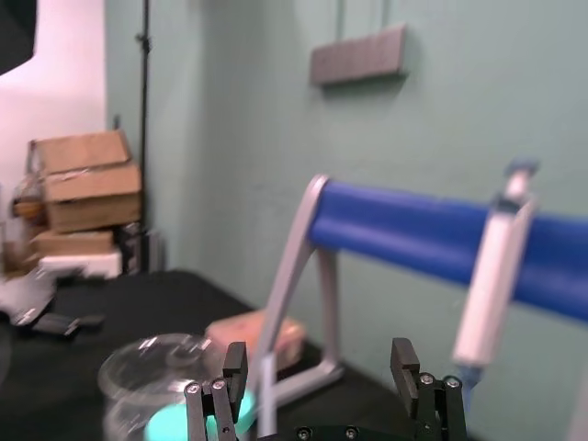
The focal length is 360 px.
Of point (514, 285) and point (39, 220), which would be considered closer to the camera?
point (514, 285)

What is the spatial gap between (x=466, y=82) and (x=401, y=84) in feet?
0.451

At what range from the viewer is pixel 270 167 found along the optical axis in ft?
3.620

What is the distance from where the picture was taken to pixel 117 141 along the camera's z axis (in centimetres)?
175.3

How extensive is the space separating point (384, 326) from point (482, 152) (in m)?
0.424

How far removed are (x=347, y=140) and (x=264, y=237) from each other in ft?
1.423

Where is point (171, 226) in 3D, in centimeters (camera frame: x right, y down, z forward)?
(-59.6, 0.0, 170.7)

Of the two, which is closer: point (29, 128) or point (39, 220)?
point (39, 220)

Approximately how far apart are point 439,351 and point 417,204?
0.513 meters

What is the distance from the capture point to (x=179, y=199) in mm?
1615

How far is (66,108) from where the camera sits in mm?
2258

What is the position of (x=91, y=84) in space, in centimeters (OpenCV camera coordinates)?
(-132.5, -91.5, 230.4)

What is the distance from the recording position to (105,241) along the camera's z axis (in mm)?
1683

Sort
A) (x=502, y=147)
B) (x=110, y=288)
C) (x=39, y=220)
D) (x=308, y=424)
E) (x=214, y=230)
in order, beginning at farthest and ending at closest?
(x=39, y=220), (x=214, y=230), (x=110, y=288), (x=502, y=147), (x=308, y=424)

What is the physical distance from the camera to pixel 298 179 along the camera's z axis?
1.011m

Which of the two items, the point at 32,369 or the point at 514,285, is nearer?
the point at 514,285

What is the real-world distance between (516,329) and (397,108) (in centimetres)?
47.8

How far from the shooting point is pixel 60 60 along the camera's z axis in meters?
2.183

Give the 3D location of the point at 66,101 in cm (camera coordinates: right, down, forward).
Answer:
(-145.0, -78.4, 224.9)

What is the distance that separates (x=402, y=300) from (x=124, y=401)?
2.093 ft

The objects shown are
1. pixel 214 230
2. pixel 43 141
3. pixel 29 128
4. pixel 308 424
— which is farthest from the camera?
pixel 29 128

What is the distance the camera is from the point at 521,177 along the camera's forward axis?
0.836 ft

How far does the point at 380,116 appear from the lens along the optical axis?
795 mm
